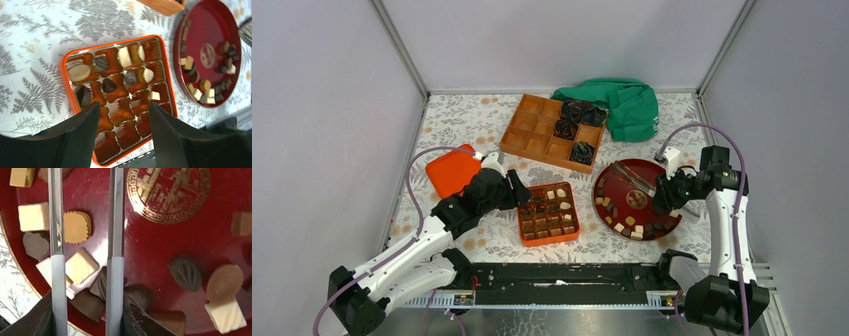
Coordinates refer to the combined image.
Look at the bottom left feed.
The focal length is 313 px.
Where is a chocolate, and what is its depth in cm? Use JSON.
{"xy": [34, 217], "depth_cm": 28.3}
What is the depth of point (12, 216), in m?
0.287
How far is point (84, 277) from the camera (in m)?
0.283
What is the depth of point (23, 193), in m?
0.293
